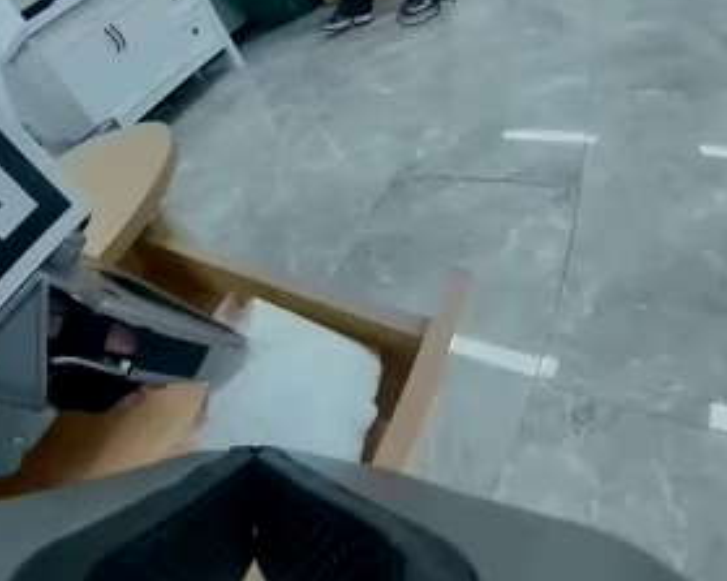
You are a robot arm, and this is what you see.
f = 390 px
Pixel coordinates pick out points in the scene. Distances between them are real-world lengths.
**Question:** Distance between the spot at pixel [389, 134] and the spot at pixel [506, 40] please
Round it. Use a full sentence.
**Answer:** Taking depth into account, the spot at pixel [389, 134] and the spot at pixel [506, 40] are 59 centimeters apart.

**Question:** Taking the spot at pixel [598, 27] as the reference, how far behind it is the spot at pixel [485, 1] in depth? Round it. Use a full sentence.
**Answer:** Taking the spot at pixel [598, 27] as the reference, the spot at pixel [485, 1] is farther away by 36 centimeters.

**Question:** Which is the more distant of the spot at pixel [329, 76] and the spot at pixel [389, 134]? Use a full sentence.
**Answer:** Between the spot at pixel [329, 76] and the spot at pixel [389, 134], the greater distance from the camera belongs to the spot at pixel [329, 76].

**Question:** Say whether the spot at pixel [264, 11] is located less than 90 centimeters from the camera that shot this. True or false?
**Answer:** false

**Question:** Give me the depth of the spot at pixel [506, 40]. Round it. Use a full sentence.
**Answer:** The distance between the lens and the spot at pixel [506, 40] is 117 centimeters.

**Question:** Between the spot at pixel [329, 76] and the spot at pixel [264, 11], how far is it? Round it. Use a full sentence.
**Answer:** In the real scene, the spot at pixel [264, 11] and the spot at pixel [329, 76] are separated by 135 centimeters, point to point.

